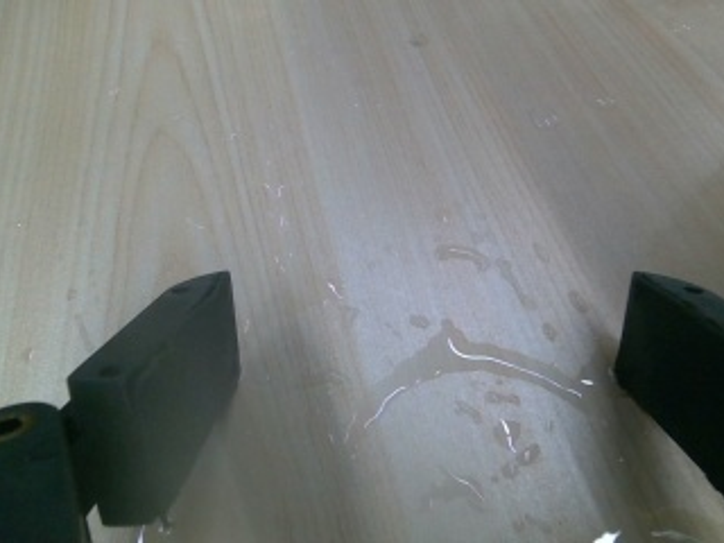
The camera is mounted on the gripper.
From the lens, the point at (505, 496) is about 9.0cm away.
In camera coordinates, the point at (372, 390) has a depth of 10.1cm.
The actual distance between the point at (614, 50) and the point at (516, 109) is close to 4.2cm.
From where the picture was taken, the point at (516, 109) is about 13.7cm away.
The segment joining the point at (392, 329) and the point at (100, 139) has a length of 9.8cm.
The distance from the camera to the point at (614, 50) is 14.8cm.
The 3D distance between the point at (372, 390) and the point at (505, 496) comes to 3.2cm.
